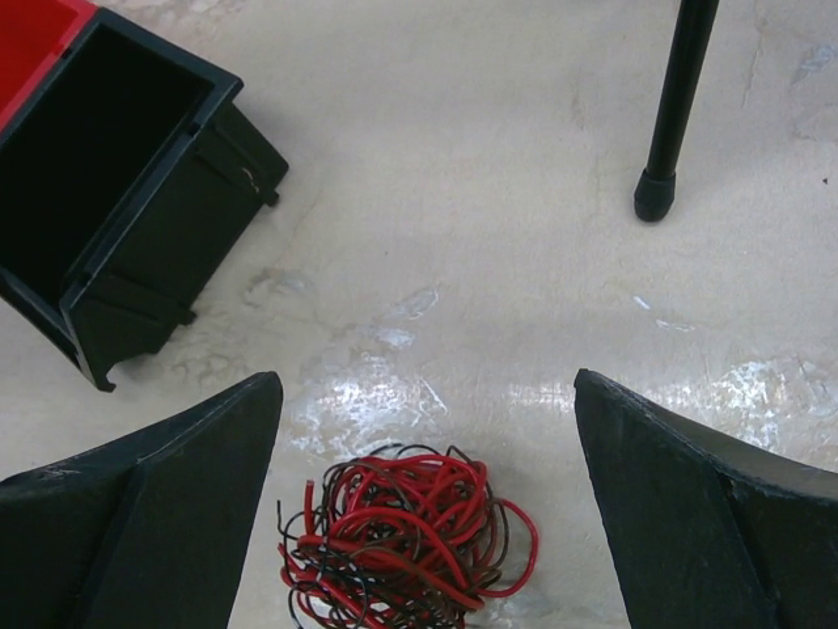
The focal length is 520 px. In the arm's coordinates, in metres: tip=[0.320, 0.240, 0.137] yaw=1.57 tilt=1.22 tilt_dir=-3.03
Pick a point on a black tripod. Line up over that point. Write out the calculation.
Black tripod: pixel (656, 189)
Spot straight below the gripper: (491, 431)
Offset right in the picture ≈ 0.088 m
Offset up in the picture ≈ 0.108 m
Picture right, in the arm's axes = (cos(yaw), sin(yaw)) = (cos(1.57), sin(1.57)) = (0.001, 1.000)
Picture up, in the arm's axes = (-sin(yaw), cos(yaw)) = (-1.000, 0.001)
Move = offset right × picture right + offset up × picture up = 0.088 × (0.001, 1.000) + 0.108 × (-1.000, 0.001) = (-0.108, 0.088) m
New position = tip + move = (0.320, 0.240) + (-0.108, 0.088) = (0.212, 0.328) m
Length of the move = √((-0.108)² + 0.088²) = 0.139 m
Lined up to begin with (within 0.02 m)? 0.139 ≥ 0.02, so no
